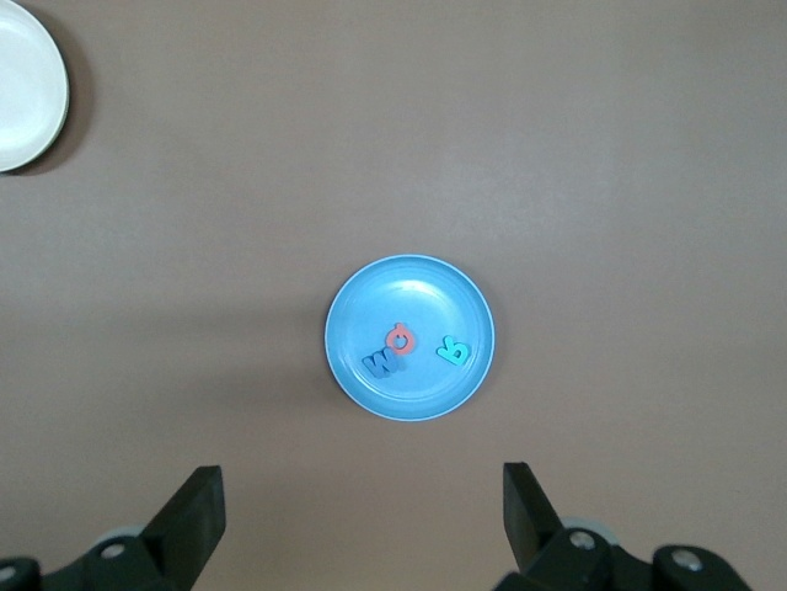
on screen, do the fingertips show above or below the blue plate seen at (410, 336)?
below

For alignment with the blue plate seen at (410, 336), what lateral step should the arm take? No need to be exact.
3 cm to the right

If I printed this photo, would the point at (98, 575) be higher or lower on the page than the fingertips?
lower

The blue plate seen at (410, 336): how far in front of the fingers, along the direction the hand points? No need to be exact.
approximately 40 cm

